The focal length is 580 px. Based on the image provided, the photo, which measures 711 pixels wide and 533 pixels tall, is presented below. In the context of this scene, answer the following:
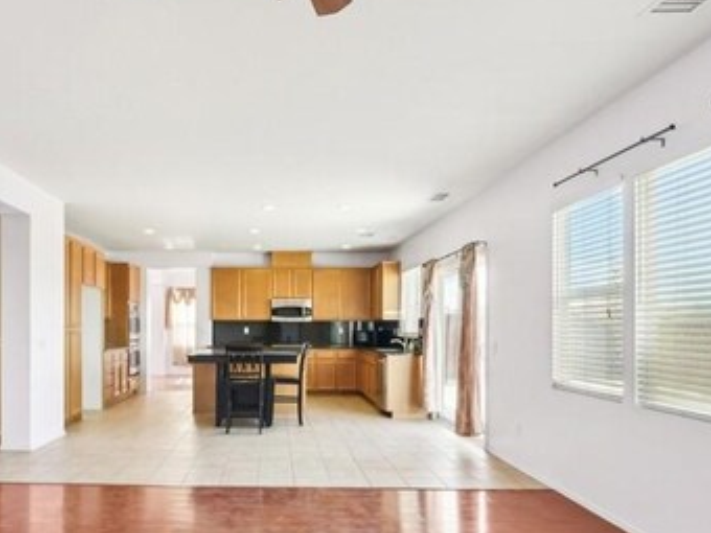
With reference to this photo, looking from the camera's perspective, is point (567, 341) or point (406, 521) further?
point (567, 341)

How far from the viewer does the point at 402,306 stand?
32.4ft

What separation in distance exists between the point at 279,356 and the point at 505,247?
2844 mm

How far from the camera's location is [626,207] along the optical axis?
12.6ft

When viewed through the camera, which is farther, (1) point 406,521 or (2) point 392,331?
(2) point 392,331

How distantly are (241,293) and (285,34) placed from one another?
25.3 feet

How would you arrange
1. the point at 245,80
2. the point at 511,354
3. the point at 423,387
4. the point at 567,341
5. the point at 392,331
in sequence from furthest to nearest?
the point at 392,331
the point at 423,387
the point at 511,354
the point at 567,341
the point at 245,80

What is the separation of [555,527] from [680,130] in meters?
2.38

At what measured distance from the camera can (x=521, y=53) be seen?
321 cm

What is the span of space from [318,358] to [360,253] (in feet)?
6.78

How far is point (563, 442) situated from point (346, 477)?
1658 millimetres

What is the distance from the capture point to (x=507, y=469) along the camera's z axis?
5132 millimetres

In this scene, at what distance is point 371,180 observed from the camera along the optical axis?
5621 mm

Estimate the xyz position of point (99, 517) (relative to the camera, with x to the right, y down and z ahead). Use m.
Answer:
(-1.65, 1.62, 3.38)

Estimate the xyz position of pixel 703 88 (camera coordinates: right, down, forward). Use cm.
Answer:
(167, -85, 324)

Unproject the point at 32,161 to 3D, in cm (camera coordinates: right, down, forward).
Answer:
(-271, -88, 453)

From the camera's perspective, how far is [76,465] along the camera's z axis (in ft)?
15.2

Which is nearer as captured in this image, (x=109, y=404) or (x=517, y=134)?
(x=517, y=134)

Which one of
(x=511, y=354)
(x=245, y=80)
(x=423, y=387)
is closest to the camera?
(x=245, y=80)

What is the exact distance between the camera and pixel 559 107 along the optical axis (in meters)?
4.03

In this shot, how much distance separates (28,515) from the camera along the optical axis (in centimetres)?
334

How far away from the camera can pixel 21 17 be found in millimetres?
2471

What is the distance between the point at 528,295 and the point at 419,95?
2254 mm
